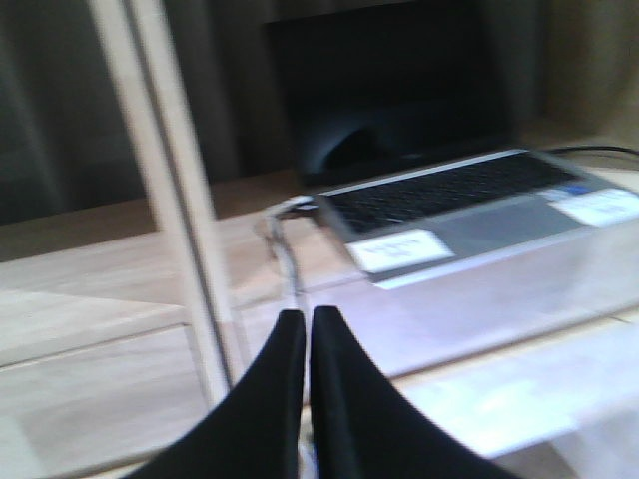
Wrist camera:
The surface at <168, 145> is at a depth of 392 millimetres.
Relative to the camera, the surface at <249, 345> sits at a depth of 485 millimetres.
The estimated distance from the surface at <439, 177> to the surface at <168, 70> is 381 millimetres.
Seen from the camera, the surface at <439, 177> lies at a depth of 632 millimetres.
Between the surface at <189, 380> and the surface at <168, 70>, the lens is nearest to the surface at <168, 70>.
In camera coordinates, the surface at <572, 61> has a depth of 734 millimetres.
In this image, the depth of the surface at <148, 43> is roughly 364 millimetres.
The direct distance between the surface at <572, 61> and the surface at <168, 145> works out to 631 millimetres.
